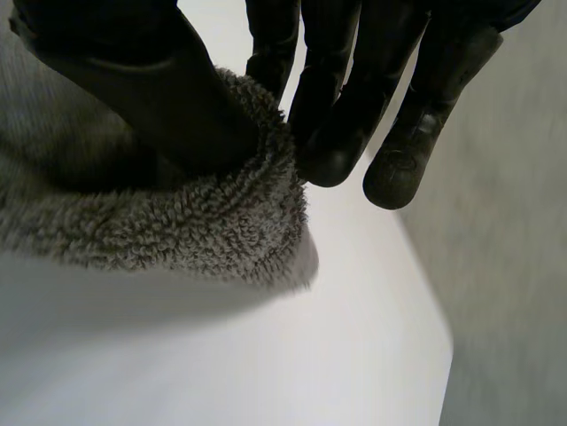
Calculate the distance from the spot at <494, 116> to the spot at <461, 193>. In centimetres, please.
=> They're about 13.8 cm apart.
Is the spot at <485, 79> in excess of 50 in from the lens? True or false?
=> false
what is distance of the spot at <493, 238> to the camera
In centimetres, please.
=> I'd say 60.8 cm.
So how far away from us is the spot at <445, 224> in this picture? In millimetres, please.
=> Depth: 649 mm.
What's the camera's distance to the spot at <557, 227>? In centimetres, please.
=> It's 55.3 cm away.
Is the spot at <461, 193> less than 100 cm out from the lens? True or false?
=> true
